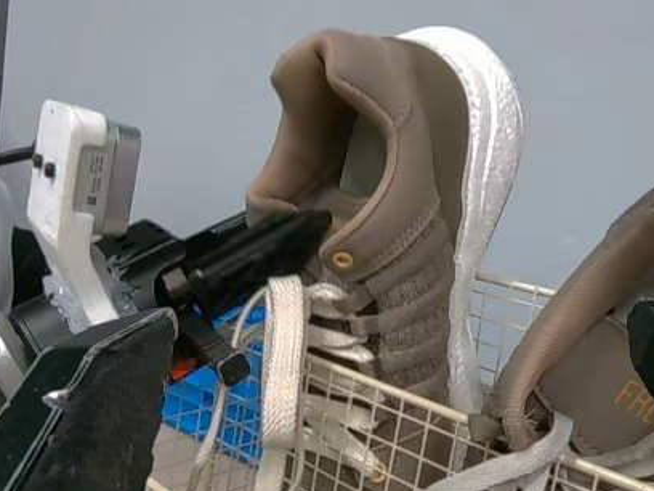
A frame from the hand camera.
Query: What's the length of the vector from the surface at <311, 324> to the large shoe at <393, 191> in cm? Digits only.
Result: 6.4
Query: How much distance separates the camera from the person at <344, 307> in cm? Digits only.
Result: Can't see any person
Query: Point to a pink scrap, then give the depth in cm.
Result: Not found
